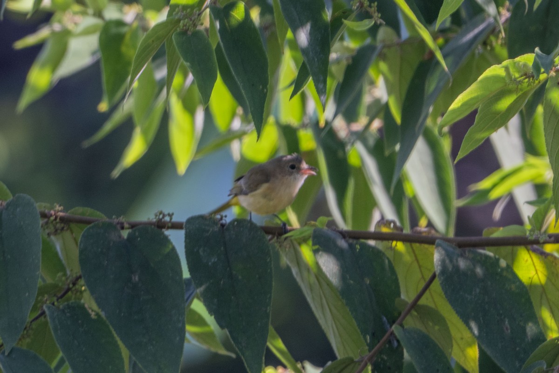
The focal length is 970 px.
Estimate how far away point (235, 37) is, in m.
0.542
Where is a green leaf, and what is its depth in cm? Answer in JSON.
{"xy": [435, 86], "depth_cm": 60.9}
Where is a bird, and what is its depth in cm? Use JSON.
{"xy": [269, 185], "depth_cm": 83.2}
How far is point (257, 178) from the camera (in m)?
0.849
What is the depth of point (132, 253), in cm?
54.8
